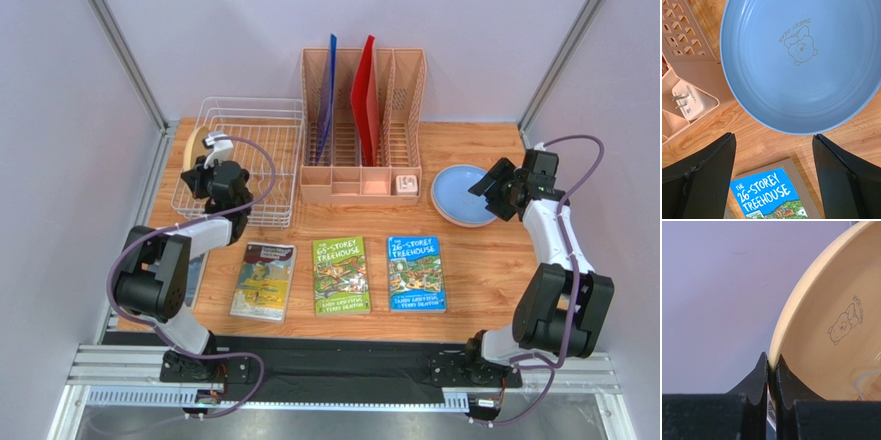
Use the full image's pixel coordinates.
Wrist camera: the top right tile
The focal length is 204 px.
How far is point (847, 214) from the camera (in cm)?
7.7
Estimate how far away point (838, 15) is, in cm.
19.9
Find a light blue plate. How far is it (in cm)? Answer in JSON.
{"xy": [801, 80], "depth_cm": 23.7}
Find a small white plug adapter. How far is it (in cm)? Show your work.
Position in the image: (690, 100)
Edge pixels: (679, 81), (703, 113)
Apparent size = √((703 - 679)² + (113 - 81)²) = 40 px
Actual size ≈ 5.8 cm
Depth = focal length × actual size / apparent size = 204 × 5.8 / 40 = 29.6 cm
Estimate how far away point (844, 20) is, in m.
0.196
